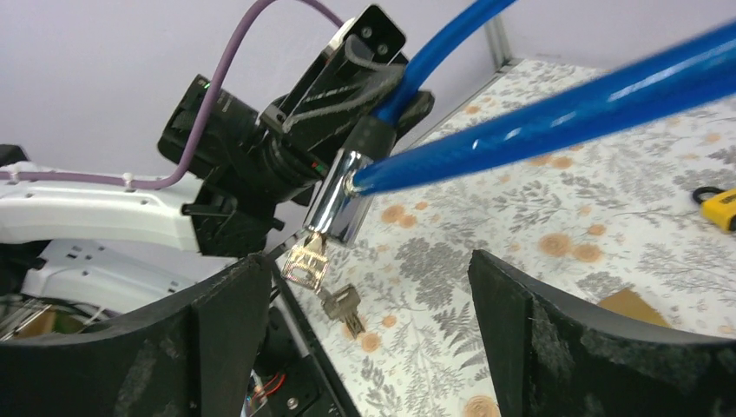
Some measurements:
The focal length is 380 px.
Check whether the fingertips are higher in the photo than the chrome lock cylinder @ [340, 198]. no
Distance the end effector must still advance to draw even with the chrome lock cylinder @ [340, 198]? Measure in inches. 1.1 in
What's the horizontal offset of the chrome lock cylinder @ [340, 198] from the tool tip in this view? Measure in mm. left 13 mm
